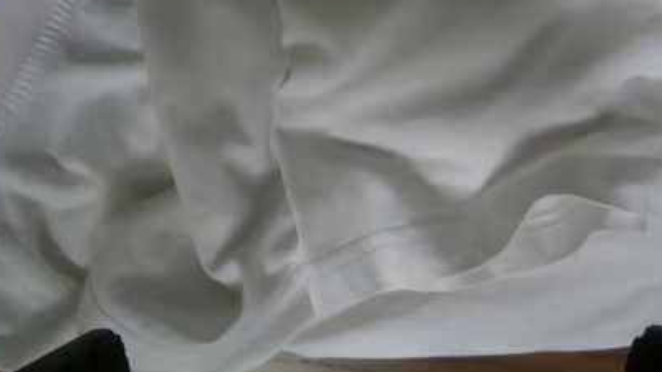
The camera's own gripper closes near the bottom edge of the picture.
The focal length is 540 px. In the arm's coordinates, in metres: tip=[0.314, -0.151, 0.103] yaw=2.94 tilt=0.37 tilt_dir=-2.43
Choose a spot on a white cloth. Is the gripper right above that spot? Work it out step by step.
White cloth: pixel (348, 121)
Spot straight below the gripper: (308, 208)
Offset right in the image ≈ 0.015 m
Offset up in the image ≈ 0.033 m
Image right, in the arm's axes = (cos(yaw), sin(yaw)) = (cos(2.94), sin(2.94)) = (-0.980, 0.200)
Image up, in the arm's axes = (-sin(yaw), cos(yaw)) = (-0.200, -0.980)
Move = offset right × image right + offset up × image up = 0.015 × (-0.980, 0.200) + 0.033 × (-0.200, -0.980) = (-0.021, -0.029) m
New position = tip + move = (0.314, -0.151) + (-0.021, -0.029) = (0.293, -0.180) m
Distance to move = √((-0.021)² + (-0.029)²) = 0.036 m
Lined up (within 0.02 m)? 0.036 ≥ 0.02, so no
